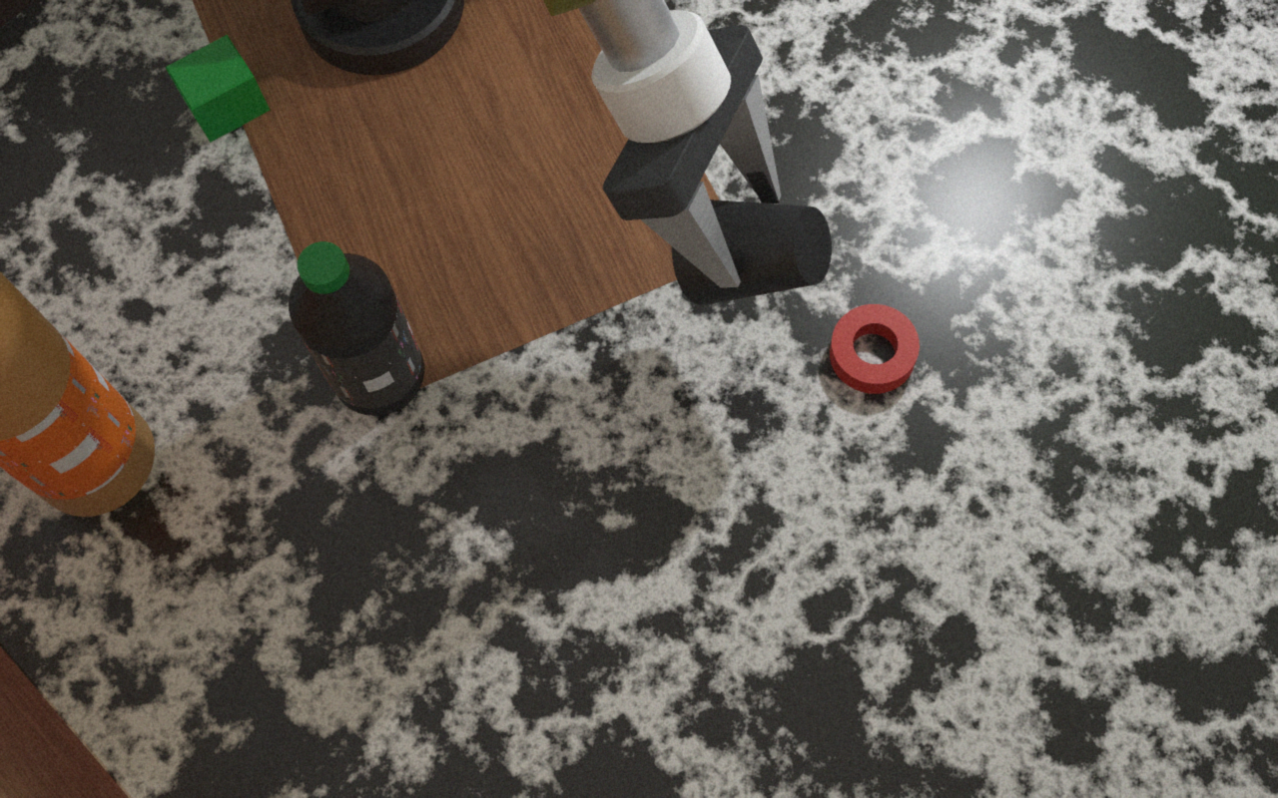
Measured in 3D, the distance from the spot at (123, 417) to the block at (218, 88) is 273 mm.
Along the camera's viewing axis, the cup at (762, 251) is 954 mm out.
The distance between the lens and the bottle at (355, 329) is 959 mm.
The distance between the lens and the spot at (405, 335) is 1021 mm.
